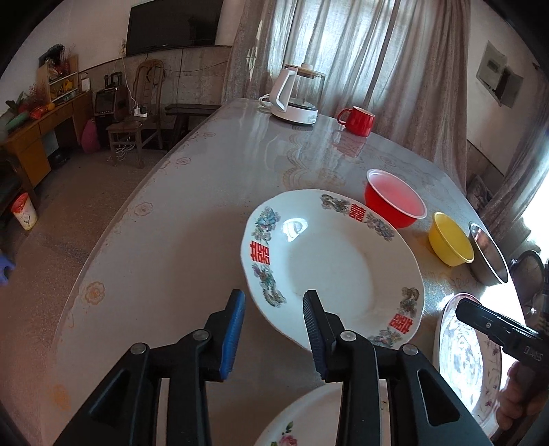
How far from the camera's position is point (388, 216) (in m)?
0.26

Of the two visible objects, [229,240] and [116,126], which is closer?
[229,240]

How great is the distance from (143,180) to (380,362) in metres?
0.34

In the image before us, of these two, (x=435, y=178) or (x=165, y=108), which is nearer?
(x=435, y=178)

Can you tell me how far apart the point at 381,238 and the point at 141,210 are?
0.30m

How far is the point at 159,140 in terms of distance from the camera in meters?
1.71

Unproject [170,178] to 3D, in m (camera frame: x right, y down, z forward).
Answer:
(-0.150, -0.090, 0.275)

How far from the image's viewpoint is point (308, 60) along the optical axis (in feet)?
3.92

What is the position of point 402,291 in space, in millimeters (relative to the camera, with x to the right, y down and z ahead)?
(138, 55, 189)

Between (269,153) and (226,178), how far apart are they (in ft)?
0.40

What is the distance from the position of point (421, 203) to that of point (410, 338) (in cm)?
23.5

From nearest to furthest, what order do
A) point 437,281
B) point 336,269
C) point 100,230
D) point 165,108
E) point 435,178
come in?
point 336,269 < point 437,281 < point 435,178 < point 100,230 < point 165,108

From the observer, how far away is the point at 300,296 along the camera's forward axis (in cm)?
18.4

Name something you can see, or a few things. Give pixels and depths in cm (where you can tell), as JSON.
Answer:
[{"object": "glass kettle", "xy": [295, 100]}, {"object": "purple-flowered plate", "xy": [470, 353]}, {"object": "round table", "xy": [172, 240], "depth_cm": 20.8}, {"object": "red mug", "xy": [357, 120], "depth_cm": 56.2}, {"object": "small white floral plate", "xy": [309, 419], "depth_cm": 11.6}]

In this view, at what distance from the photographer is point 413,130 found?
51.44 inches

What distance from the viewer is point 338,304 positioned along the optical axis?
0.623 feet

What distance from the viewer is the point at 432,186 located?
49.8cm

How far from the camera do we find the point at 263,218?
0.668 feet
